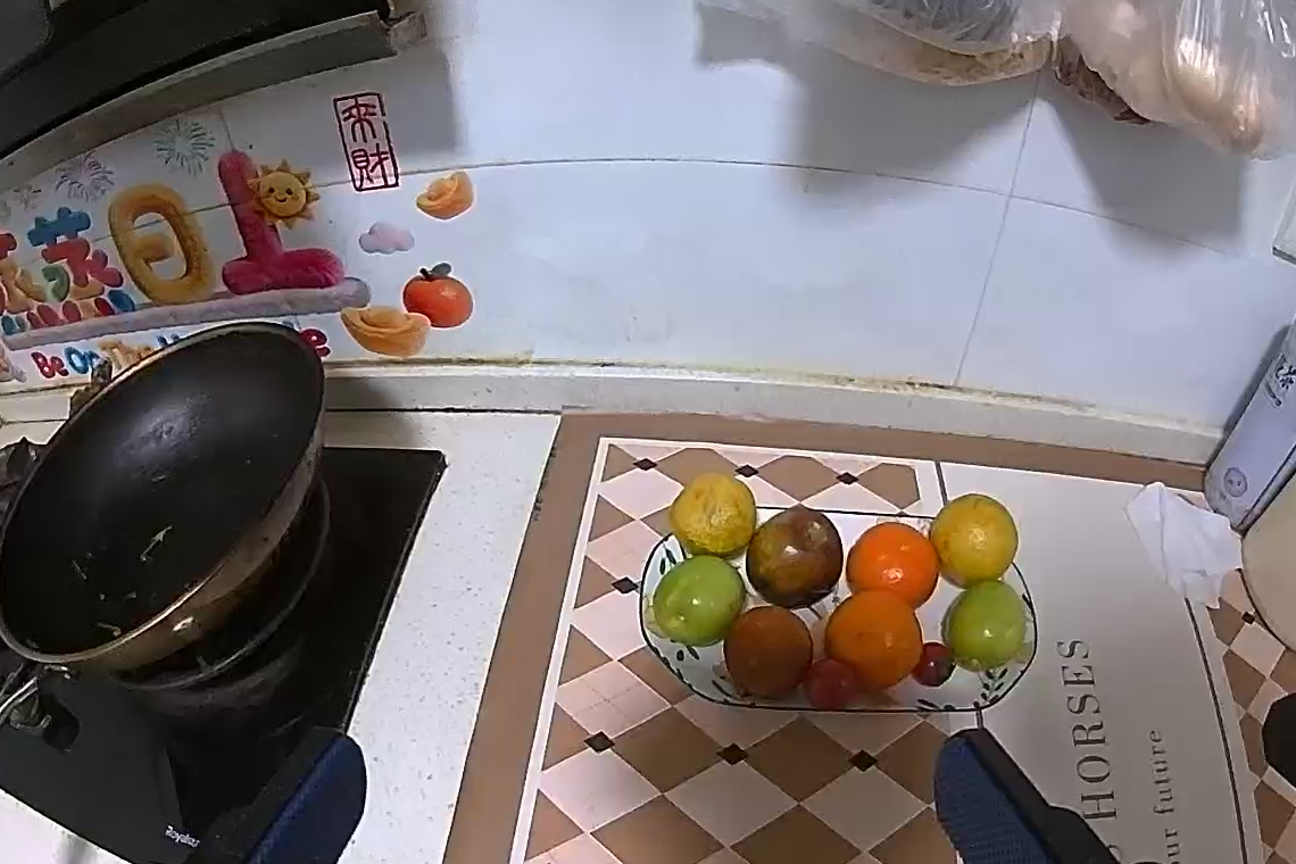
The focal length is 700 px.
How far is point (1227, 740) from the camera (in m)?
0.38
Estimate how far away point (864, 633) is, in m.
0.40
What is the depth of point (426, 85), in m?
0.39
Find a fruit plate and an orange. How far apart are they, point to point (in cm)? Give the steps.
Fruit plate: pixel (700, 672), depth ~ 43.0 cm
Orange: pixel (871, 631), depth ~ 39.8 cm
Offset in the image plane ~ 10.4 cm
Depth offset = 43.0 - 39.8 = 3.2 cm
Distance = sqrt(offset in the image plane**2 + depth offset**2) = sqrt(10.4**2 + 3.2**2) = 10.9 cm
